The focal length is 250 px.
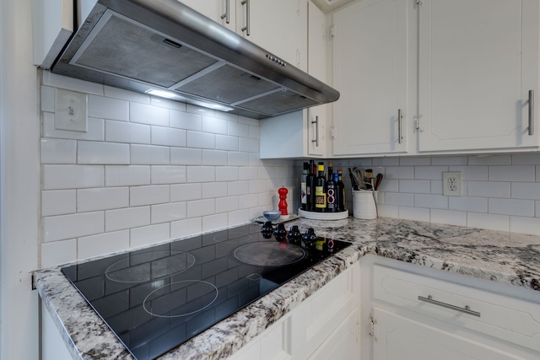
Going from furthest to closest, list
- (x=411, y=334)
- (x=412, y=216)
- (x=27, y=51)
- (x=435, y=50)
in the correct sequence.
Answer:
1. (x=412, y=216)
2. (x=435, y=50)
3. (x=411, y=334)
4. (x=27, y=51)

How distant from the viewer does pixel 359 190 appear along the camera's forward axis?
1.53 m

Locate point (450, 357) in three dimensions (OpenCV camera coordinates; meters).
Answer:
(0.63, 0.62, 0.86)

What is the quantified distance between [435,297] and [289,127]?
0.99 m

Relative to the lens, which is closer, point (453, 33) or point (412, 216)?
point (453, 33)

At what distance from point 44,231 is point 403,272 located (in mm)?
1248

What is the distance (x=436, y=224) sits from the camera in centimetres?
136

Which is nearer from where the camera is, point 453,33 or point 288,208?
point 453,33

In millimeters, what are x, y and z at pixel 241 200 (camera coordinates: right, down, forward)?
(-161, 115, 1403)

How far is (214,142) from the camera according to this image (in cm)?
125

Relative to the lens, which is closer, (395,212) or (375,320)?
(375,320)

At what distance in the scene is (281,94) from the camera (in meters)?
1.04

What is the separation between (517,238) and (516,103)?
0.59 meters

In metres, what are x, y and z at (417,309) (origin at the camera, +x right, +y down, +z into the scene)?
(0.55, 0.49, 0.92)

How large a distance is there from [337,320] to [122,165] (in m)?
0.98

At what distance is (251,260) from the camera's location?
2.81ft

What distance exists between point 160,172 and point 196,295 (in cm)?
60

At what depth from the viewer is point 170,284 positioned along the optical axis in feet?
2.23

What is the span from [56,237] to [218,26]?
2.66 feet

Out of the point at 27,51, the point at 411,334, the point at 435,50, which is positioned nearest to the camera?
the point at 27,51

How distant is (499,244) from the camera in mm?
1001

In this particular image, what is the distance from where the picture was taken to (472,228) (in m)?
1.28

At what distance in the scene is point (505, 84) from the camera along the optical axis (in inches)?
38.1
